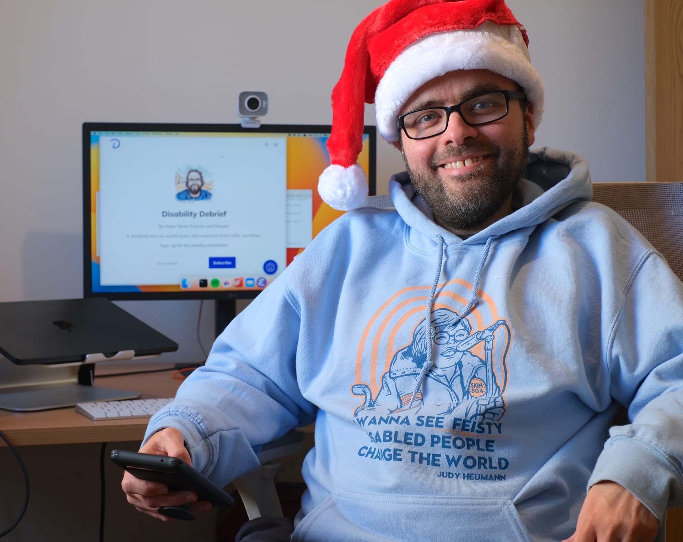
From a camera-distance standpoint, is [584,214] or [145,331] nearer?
[584,214]

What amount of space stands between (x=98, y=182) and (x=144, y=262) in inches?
8.4

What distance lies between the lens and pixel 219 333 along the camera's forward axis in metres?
1.63

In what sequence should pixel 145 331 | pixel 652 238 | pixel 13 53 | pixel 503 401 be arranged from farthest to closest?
pixel 13 53 > pixel 145 331 > pixel 652 238 > pixel 503 401

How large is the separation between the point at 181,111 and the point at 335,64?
0.42 m

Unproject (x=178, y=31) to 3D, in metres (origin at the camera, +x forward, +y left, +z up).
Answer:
(1.69, 0.42, 0.62)

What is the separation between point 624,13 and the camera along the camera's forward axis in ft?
5.82

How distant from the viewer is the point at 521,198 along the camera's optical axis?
1138mm

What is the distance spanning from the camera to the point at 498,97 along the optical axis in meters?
1.08

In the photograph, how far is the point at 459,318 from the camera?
3.16 ft

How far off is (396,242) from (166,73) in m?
0.92

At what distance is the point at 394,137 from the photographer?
1194 millimetres

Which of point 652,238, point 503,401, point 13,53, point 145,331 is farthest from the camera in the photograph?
point 13,53

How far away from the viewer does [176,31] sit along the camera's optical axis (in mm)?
1687

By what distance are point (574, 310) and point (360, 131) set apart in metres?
0.47

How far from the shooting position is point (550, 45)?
1.76m

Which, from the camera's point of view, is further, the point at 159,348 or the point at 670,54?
the point at 670,54

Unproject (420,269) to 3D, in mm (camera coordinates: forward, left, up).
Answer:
(1046, -126, 3)

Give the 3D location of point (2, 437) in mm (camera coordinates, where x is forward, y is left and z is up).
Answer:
(1018, 528, -259)

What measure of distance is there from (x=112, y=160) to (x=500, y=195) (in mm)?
913

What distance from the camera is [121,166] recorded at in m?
1.52

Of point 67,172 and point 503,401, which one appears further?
point 67,172

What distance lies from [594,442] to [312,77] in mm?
1180
